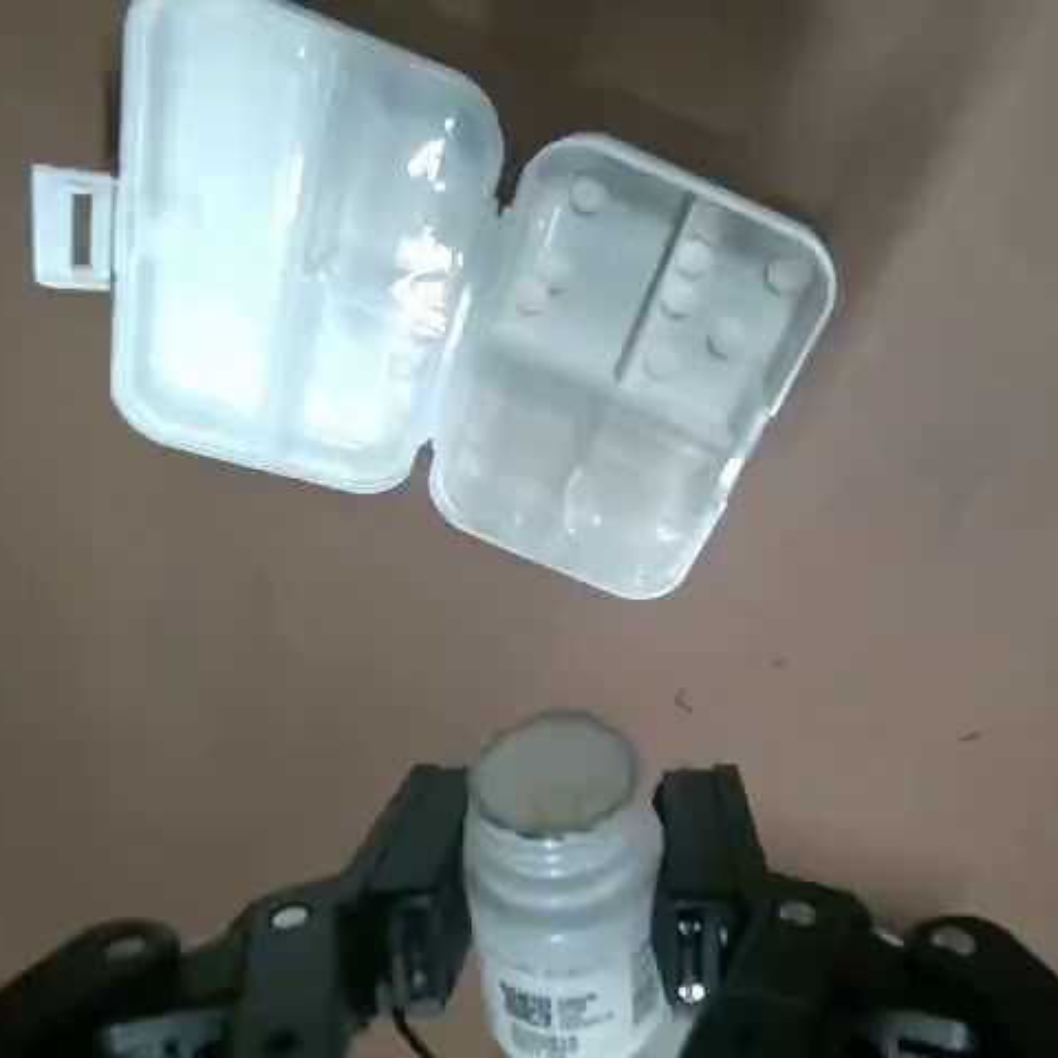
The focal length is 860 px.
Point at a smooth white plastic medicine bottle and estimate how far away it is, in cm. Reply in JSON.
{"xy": [554, 893], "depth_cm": 11.0}
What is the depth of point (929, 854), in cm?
34.6
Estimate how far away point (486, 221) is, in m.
0.190
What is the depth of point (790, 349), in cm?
19.8
